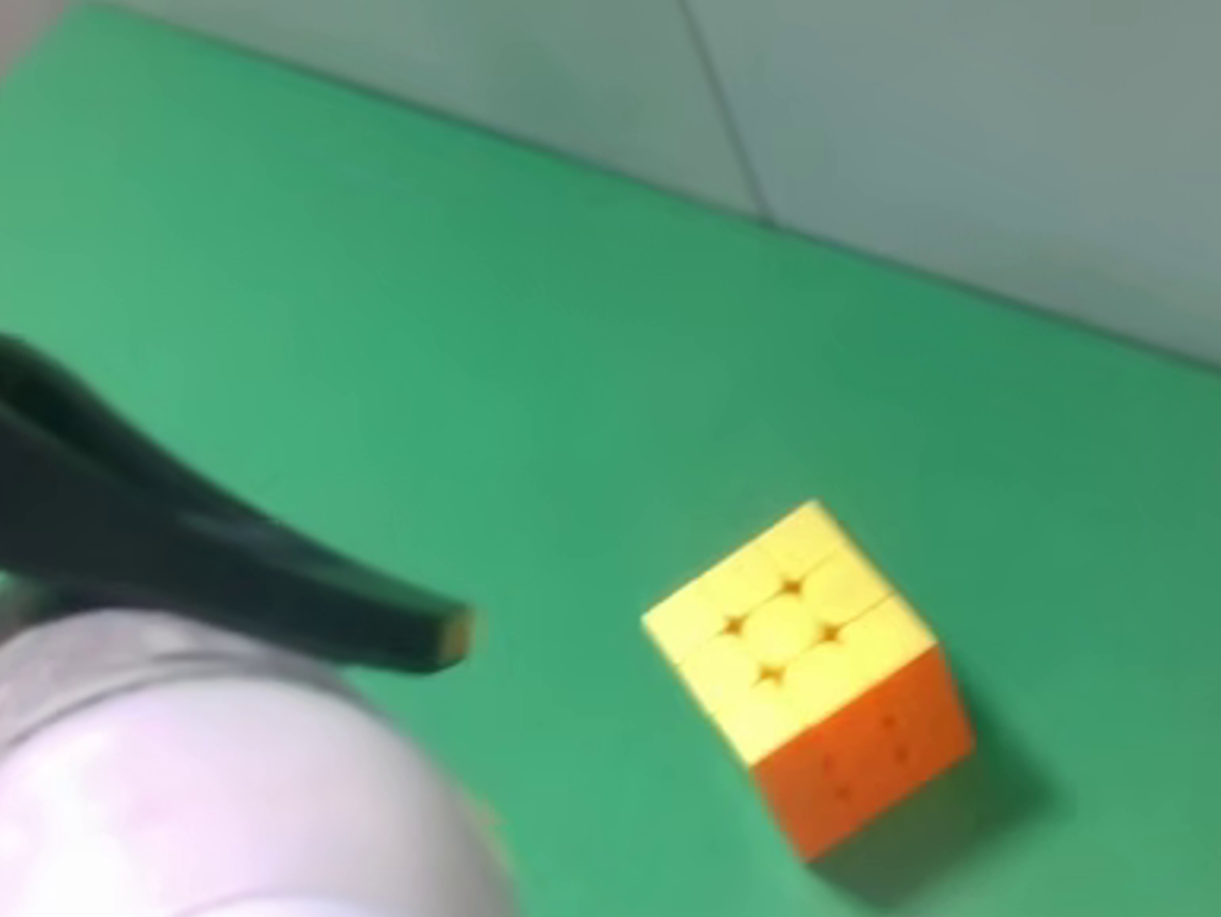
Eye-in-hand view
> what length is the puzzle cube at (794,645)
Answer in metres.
Maybe 0.073 metres.
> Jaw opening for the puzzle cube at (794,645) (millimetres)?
51 millimetres
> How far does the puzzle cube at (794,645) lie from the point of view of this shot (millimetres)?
The camera is 450 millimetres from the puzzle cube at (794,645).
